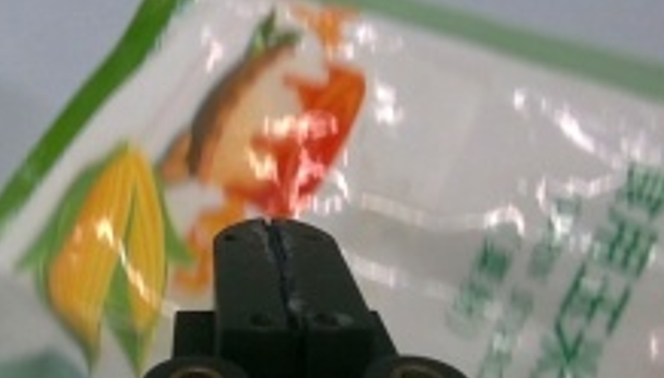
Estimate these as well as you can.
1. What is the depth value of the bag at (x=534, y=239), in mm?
157 mm
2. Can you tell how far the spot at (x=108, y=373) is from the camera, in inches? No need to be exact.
6 in
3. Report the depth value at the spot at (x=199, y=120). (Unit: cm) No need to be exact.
17 cm
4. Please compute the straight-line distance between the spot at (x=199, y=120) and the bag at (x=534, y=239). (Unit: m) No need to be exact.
0.08 m
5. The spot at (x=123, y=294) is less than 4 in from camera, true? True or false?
false
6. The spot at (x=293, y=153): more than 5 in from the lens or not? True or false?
true
